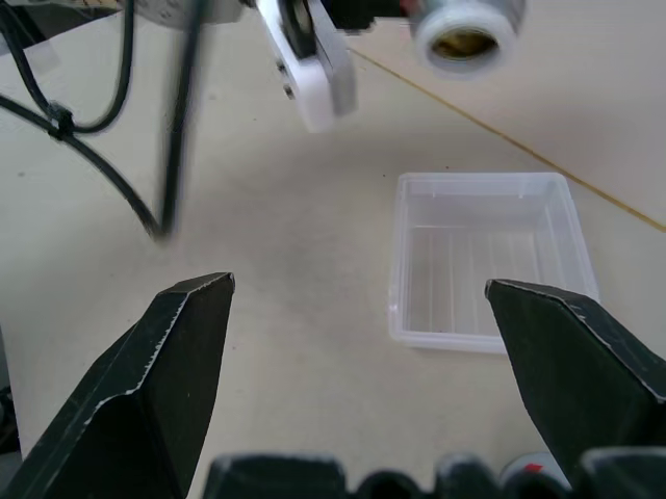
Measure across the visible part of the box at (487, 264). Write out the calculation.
Actual size ≈ 10.9 cm
Edges: (391, 264), (590, 264)
Size in pixels = 590 - 391 = 199 px
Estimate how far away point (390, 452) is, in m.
0.199
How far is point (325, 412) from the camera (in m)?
0.214
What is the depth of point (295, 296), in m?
0.261
